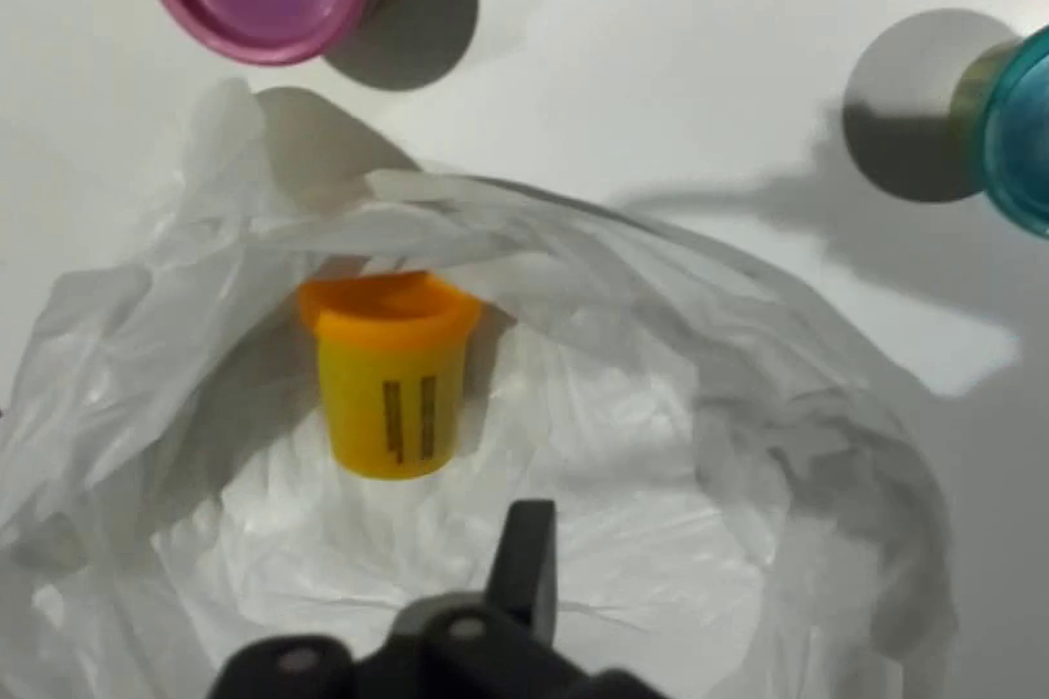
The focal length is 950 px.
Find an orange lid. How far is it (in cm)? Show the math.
Pixel: (375, 312)
Edge pixels: (303, 320), (480, 306)
Apparent span = √((480 - 303)² + (320 - 306)²) = 178 px
Actual span ≈ 4.7 cm
Distance = focal length · actual span / apparent span = 950 · 4.7 / 178 = 25.1 cm
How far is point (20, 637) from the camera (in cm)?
27.2
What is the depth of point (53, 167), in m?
0.287
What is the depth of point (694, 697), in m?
0.344
